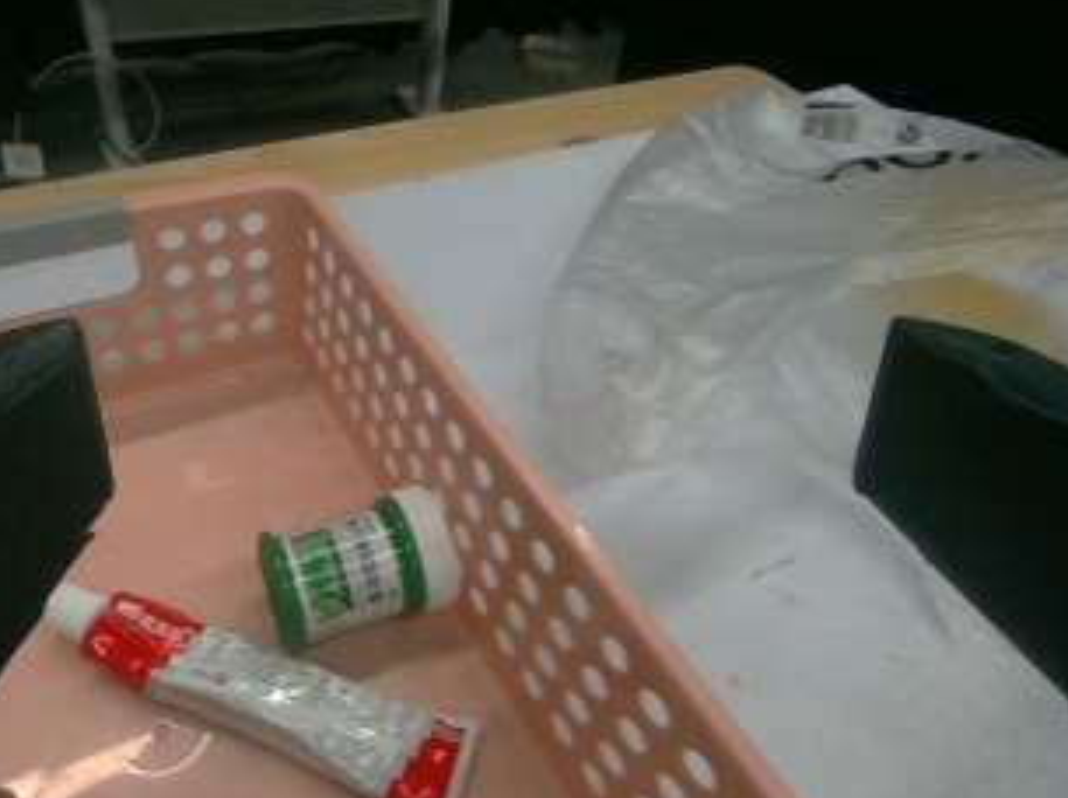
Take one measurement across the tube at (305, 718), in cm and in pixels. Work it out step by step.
Actual span ≈ 12.9 cm
Edge pixels: (55, 625), (465, 778)
Span in the image = sqrt((465 - 55)^2 + (778 - 625)^2) = 438 px
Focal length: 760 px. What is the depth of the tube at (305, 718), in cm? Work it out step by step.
Depth = focal length * actual span / span in the image = 760 * 12.9 / 438 = 22.4 cm
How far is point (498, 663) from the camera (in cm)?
23.6
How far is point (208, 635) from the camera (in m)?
0.224
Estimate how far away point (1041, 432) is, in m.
0.064
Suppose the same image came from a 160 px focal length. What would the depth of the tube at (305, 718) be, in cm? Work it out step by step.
Depth = focal length * actual span / span in the image = 160 * 12.9 / 438 = 4.7 cm
